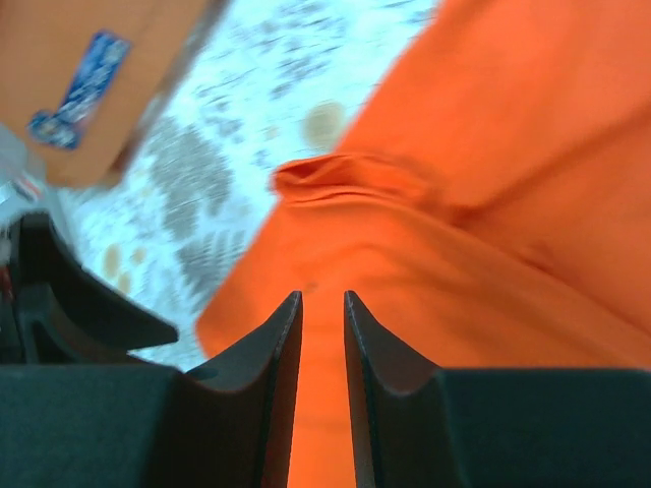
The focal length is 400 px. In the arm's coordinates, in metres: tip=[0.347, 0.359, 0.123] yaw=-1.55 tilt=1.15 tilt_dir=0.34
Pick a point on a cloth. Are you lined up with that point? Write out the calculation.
Cloth: pixel (480, 205)
Where the gripper would land if it went straight down: (417, 307)
Gap right in the image ≈ 0.037 m
Gap up in the image ≈ 0.053 m
Image right, in the arm's axes = (cos(yaw), sin(yaw)) = (cos(-1.55), sin(-1.55)) = (0.021, -1.000)
Image up, in the arm's axes = (-sin(yaw), cos(yaw)) = (1.000, 0.021)
Move = gap right × image right + gap up × image up = 0.037 × (0.021, -1.000) + 0.053 × (1.000, 0.021) = (0.054, -0.036) m
New position = tip + move = (0.347, 0.359) + (0.054, -0.036) = (0.401, 0.323) m
Length of the move = √(0.054² + (-0.036)²) = 0.065 m
Lined up (within 0.02 m)? 0.065 ≥ 0.02, so no
